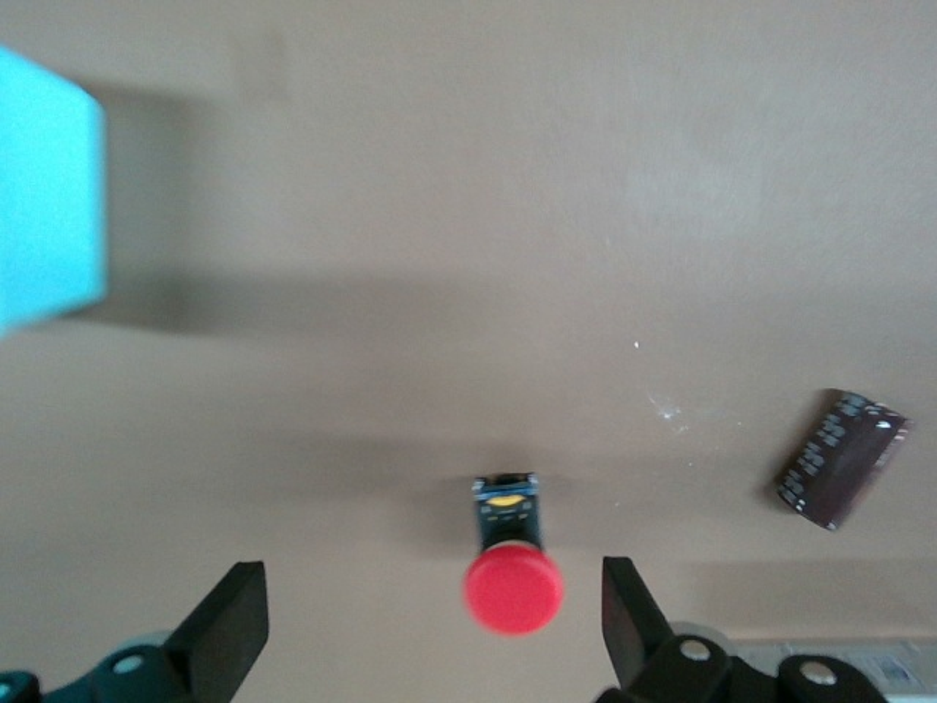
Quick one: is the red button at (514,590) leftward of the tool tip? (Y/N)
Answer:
N.
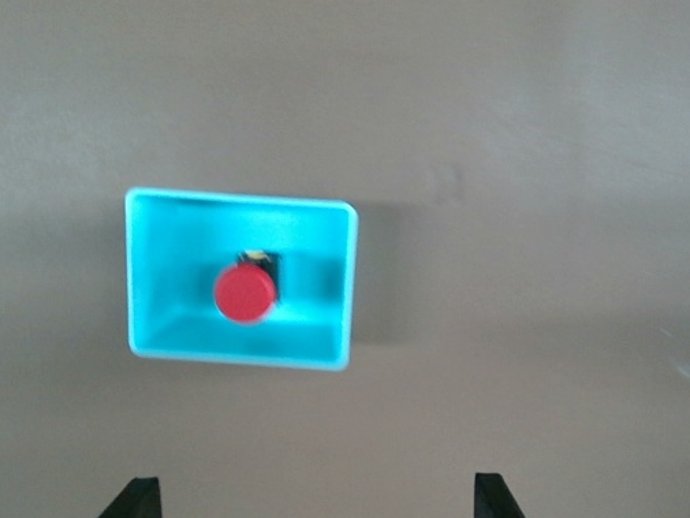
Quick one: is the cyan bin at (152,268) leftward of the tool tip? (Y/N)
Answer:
Y.
